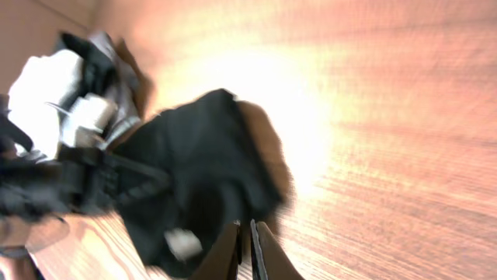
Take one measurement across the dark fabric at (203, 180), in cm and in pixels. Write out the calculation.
True span ≈ 18.3 cm
Endpoints: (122, 218), (258, 155)
Span in the image = √((258 − 122)² + (218 − 155)²) = 150 px
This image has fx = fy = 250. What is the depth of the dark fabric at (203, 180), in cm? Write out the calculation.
Depth = focal length × true span / span in the image = 250 × 18.3 / 150 = 30.5 cm
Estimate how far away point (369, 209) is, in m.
0.235
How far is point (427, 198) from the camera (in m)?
0.211
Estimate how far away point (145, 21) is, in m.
0.568
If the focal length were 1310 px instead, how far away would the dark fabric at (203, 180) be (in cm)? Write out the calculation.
Depth = focal length × true span / span in the image = 1310 × 18.3 / 150 = 159.8 cm
